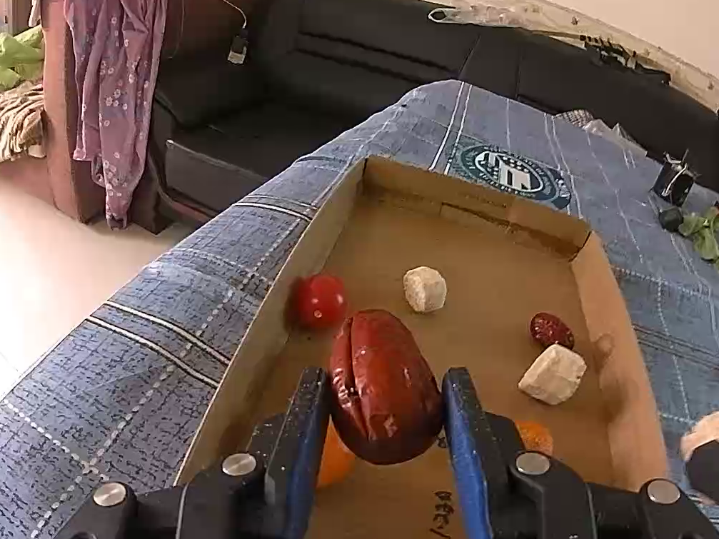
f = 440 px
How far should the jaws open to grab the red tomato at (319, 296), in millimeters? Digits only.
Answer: 28
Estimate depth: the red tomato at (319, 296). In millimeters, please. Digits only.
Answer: 226
